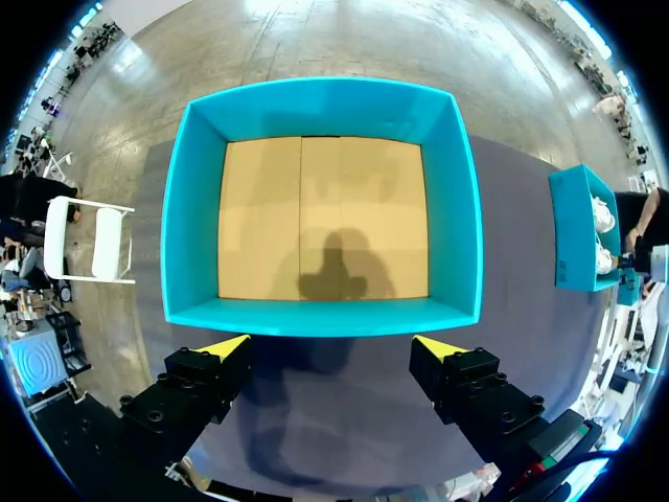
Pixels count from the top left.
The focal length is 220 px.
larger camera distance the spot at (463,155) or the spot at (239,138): The spot at (239,138).
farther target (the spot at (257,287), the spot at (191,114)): The spot at (257,287).
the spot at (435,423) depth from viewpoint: 345 mm.
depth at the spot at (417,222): 342 mm.
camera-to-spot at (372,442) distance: 345 mm.
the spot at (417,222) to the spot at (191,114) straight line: 387 mm.
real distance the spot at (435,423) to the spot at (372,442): 144 mm.
